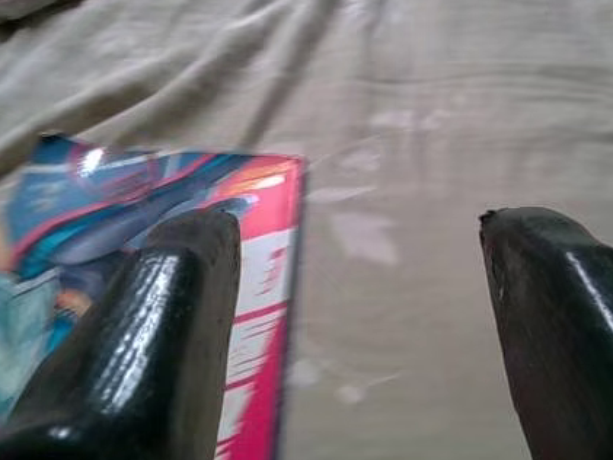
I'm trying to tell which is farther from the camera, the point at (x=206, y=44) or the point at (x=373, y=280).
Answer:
point at (x=206, y=44)
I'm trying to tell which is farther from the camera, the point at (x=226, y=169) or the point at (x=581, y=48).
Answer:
point at (x=581, y=48)
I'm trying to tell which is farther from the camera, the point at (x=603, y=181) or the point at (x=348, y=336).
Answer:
point at (x=603, y=181)
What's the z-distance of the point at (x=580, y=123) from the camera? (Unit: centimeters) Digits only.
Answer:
35.1
